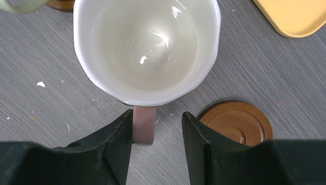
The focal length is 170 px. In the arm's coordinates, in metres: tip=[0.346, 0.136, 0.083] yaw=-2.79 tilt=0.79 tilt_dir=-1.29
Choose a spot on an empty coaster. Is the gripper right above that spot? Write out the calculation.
Empty coaster: at (236, 121)
Where the gripper would land: (154, 103)
Gap right in the picture ≈ 0.106 m
Gap up in the picture ≈ -0.024 m
Picture right, in the arm's axes = (cos(yaw), sin(yaw)) = (cos(-2.79), sin(-2.79)) = (-0.939, -0.344)
Picture up, in the arm's axes = (-sin(yaw), cos(yaw)) = (0.344, -0.939)
Move = gap right * picture right + gap up * picture up = 0.106 * (-0.939, -0.344) + (-0.024) * (0.344, -0.939) = (-0.108, -0.014) m
New position = tip + move = (0.346, 0.136) + (-0.108, -0.014) = (0.238, 0.122) m
Length of the move = sqrt((-0.108)^2 + (-0.014)^2) = 0.109 m
Lined up (within 0.02 m)? 0.109 >= 0.02, so no
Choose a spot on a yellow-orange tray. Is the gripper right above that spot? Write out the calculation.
Yellow-orange tray: at (300, 16)
Where the gripper would land: (154, 103)
Gap right in the picture ≈ 0.183 m
Gap up in the picture ≈ 0.110 m
Picture right, in the arm's axes = (cos(yaw), sin(yaw)) = (cos(-2.79), sin(-2.79)) = (-0.939, -0.344)
Picture up, in the arm's axes = (-sin(yaw), cos(yaw)) = (0.344, -0.939)
Move = gap right * picture right + gap up * picture up = 0.183 * (-0.939, -0.344) + 0.110 * (0.344, -0.939) = (-0.134, -0.166) m
New position = tip + move = (0.346, 0.136) + (-0.134, -0.166) = (0.212, -0.030) m
Length of the move = sqrt((-0.134)^2 + (-0.166)^2) = 0.213 m
Lined up (within 0.02 m)? 0.213 >= 0.02, so no
